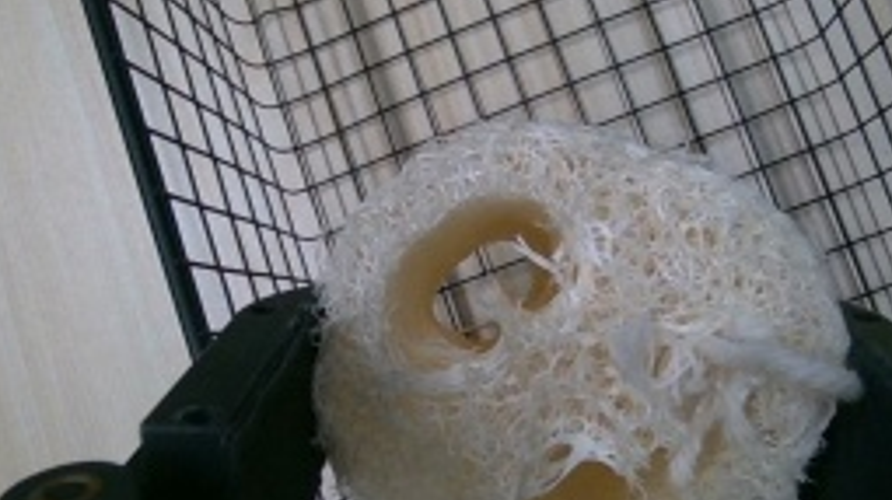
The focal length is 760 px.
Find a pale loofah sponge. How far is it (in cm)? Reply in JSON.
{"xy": [575, 442], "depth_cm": 7.9}
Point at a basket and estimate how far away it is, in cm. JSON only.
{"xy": [764, 12], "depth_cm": 19.9}
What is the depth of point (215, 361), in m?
0.080
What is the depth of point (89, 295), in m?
0.220
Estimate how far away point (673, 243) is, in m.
0.080
